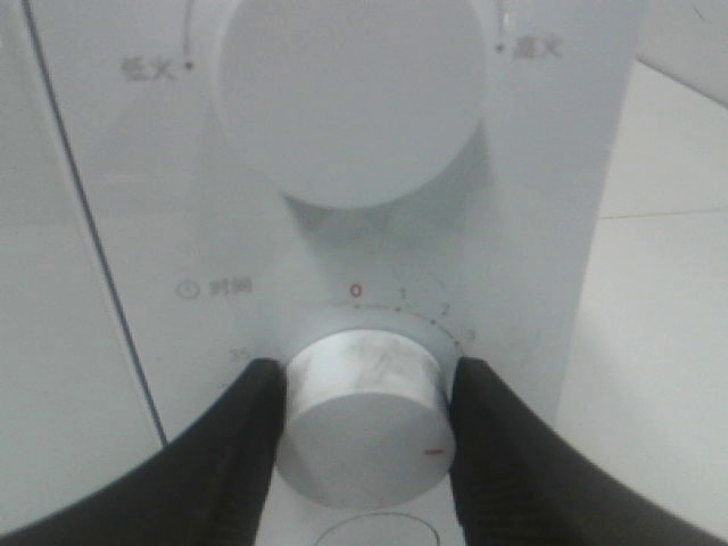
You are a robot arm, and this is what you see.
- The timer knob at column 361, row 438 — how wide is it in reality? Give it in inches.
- 1.2 in
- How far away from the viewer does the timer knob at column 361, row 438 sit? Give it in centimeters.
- 10.7 cm
